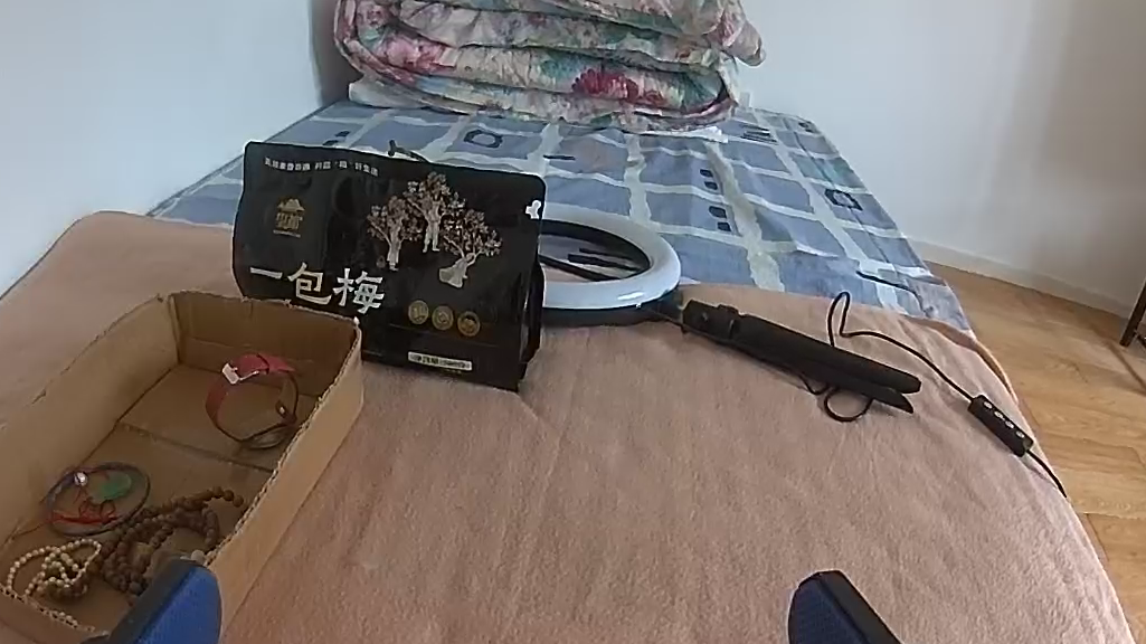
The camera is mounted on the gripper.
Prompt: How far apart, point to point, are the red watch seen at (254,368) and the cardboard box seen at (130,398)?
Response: About 12.4 centimeters, straight-line.

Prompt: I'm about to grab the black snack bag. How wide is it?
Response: I'd estimate 14.4 centimeters.

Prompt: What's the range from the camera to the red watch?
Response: That's 38.6 centimeters.

